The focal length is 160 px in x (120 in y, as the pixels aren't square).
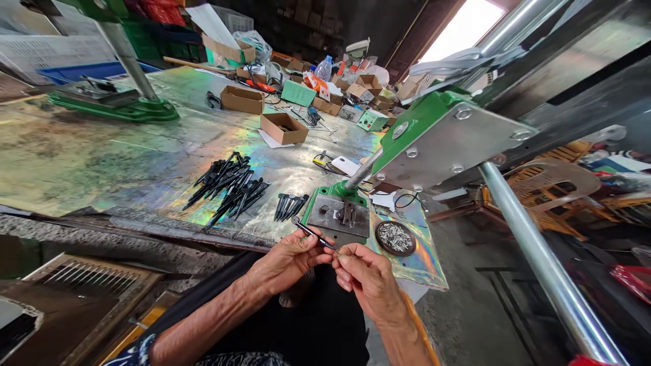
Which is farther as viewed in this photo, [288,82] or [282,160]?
[288,82]

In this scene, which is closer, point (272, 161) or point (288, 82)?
point (272, 161)

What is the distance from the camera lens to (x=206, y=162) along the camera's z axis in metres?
0.44

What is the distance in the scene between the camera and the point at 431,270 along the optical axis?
41.1cm

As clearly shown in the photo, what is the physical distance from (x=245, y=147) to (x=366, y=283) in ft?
1.80

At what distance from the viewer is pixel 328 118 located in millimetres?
853

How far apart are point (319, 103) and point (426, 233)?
916 mm

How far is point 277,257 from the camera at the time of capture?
0.21 meters

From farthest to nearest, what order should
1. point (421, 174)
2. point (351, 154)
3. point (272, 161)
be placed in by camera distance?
point (351, 154) > point (272, 161) > point (421, 174)

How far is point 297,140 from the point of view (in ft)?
2.00

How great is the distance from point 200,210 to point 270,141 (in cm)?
36.3

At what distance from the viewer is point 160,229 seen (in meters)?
0.31

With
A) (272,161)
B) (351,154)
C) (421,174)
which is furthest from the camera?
(351,154)

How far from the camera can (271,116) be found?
0.64 meters

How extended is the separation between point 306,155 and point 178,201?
398 mm

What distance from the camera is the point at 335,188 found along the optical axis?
47.5cm

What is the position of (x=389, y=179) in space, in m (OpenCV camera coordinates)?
(0.091, -0.007, 0.214)

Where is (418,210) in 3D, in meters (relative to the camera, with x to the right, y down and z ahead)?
(0.346, 0.129, 0.571)

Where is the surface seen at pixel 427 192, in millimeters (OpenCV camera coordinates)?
(1101, 122, 1656)

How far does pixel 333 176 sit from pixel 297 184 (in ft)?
0.44

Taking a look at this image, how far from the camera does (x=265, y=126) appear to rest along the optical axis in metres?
0.58

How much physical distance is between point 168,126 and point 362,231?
0.70m
